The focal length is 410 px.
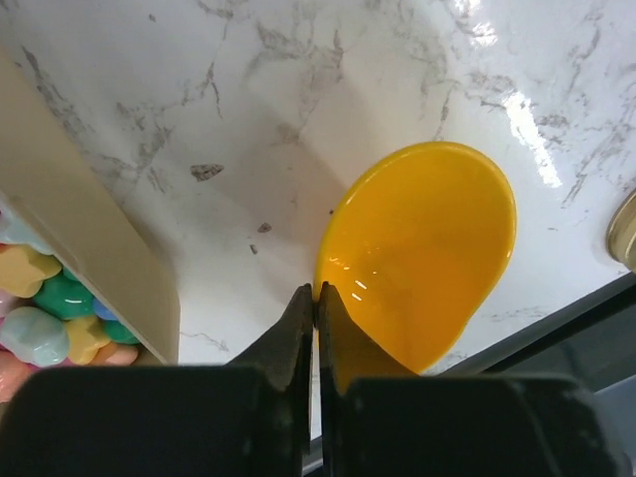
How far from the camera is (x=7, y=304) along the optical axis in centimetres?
13.8

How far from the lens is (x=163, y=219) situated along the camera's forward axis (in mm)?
150

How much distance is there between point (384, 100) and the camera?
135 millimetres

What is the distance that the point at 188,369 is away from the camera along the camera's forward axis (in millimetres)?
34

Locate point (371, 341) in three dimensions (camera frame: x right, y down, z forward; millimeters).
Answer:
(12, 23, 91)

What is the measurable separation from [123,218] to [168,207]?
0.02 metres

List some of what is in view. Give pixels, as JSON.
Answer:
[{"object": "round gold lid", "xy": [634, 230]}]

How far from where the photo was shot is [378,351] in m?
0.09

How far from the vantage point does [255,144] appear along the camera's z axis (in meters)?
0.14

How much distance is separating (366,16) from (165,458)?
12.0 cm

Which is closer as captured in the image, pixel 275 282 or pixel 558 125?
pixel 558 125

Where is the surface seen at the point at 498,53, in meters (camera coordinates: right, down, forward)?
(0.058, -0.060, 0.130)

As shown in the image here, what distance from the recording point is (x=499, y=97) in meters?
0.14

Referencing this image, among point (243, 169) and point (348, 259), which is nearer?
point (243, 169)

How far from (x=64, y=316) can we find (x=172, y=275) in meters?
0.04

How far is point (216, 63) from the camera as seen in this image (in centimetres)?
11.7

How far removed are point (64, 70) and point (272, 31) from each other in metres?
0.06

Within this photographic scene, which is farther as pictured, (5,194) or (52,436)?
(5,194)
